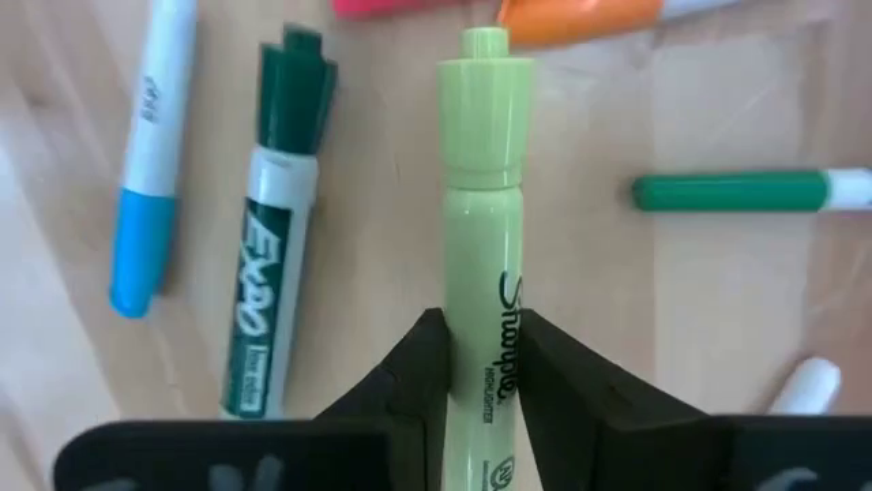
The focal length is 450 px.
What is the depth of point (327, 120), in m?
0.119
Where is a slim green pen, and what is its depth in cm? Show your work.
Pixel: (737, 190)
Edges: (751, 170), (752, 211)
Size in the image = √((752 − 751)² + (211 − 170)²) = 41 px
Physical size ≈ 1.1 cm
Distance from the camera = focal length × physical size ÷ size in the image = 450 × 1.1 ÷ 41 = 12.1 cm
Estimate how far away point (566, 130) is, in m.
0.118
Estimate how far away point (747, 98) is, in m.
0.115
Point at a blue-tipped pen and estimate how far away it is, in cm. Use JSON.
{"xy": [143, 162], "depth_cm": 11.3}
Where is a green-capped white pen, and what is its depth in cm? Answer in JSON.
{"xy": [273, 233], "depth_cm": 11.2}
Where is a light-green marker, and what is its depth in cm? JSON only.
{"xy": [480, 233], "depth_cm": 8.5}
